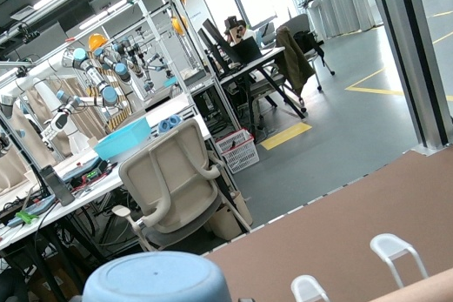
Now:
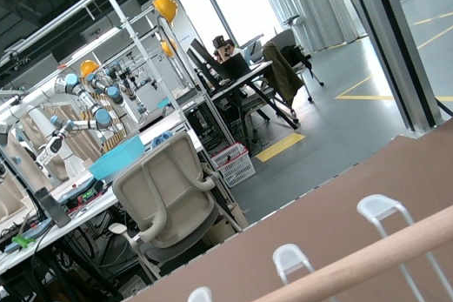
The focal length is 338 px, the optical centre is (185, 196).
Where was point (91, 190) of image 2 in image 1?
[96, 170]
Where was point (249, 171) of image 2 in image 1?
[253, 159]
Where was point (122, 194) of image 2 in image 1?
[127, 178]
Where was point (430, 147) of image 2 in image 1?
[441, 166]
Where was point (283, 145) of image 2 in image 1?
[289, 134]
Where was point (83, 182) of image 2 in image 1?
[88, 161]
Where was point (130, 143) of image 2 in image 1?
[137, 125]
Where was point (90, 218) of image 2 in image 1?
[94, 199]
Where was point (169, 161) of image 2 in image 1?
[176, 148]
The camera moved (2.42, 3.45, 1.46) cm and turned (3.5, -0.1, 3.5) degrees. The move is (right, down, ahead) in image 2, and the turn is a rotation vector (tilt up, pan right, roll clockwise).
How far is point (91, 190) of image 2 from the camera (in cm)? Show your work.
Same point in image 1: (96, 170)
Lens distortion: small
With the camera's turn undone = (96, 170) rotated by (-3.5, 0.1, -3.5) degrees = (96, 196)
Disparity in y = 196 - 190 = 6 px, too small to triangulate
Depth: about 201.7 cm
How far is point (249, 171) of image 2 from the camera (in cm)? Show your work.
Same point in image 1: (253, 159)
Lens distortion: small
With the camera's turn undone = (253, 159) rotated by (-3.5, 0.1, -3.5) degrees = (252, 176)
Disparity in y = 176 - 171 = 5 px, too small to triangulate
Depth: about 307.9 cm
